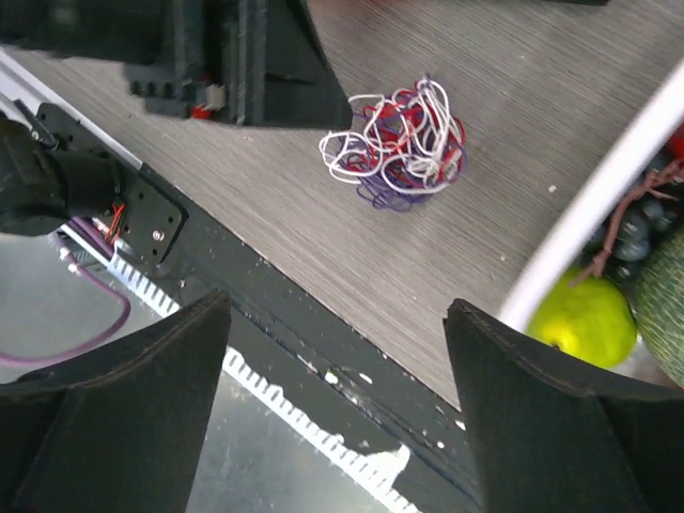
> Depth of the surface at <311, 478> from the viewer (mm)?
Somewhere near 419mm.
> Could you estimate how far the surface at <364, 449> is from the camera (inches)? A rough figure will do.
15in from the camera.
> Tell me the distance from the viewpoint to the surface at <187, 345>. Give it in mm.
Around 112mm.
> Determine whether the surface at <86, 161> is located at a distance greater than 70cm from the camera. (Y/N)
N.
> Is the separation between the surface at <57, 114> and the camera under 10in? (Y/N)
N.
